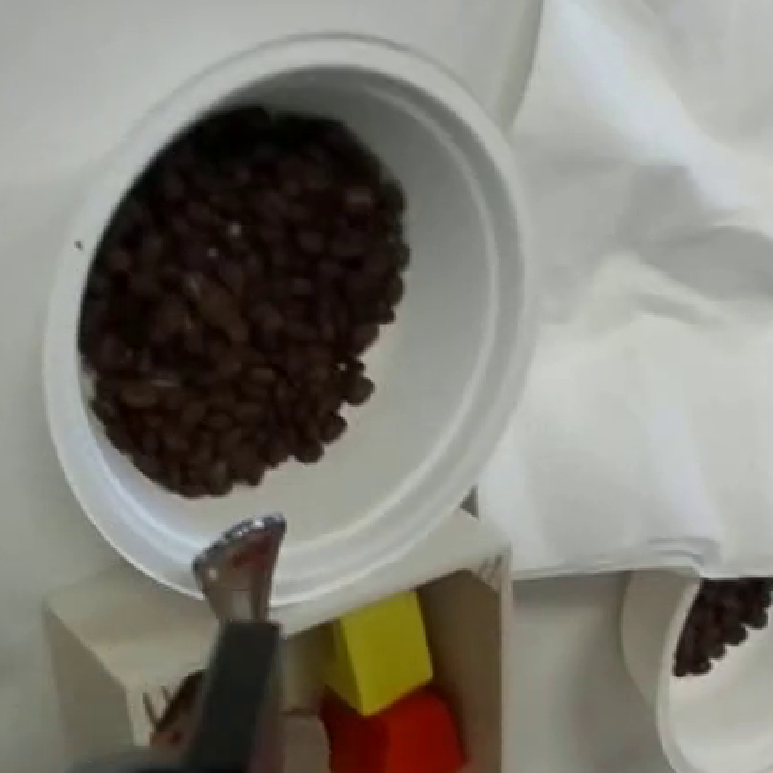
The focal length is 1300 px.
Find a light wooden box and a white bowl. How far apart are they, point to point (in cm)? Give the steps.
Light wooden box: at (131, 632), depth ≈ 37.6 cm
White bowl: at (367, 499), depth ≈ 39.2 cm
Difference across the image ≈ 7.8 cm
Depth difference = 39.2 - 37.6 = 1.6 cm
Straight-line distance = √(difference across the image² + depth difference²) = √(7.8² + 1.6²) = 8.0 cm
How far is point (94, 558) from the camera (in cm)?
39.4
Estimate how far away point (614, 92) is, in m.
0.417
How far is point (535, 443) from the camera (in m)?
0.432
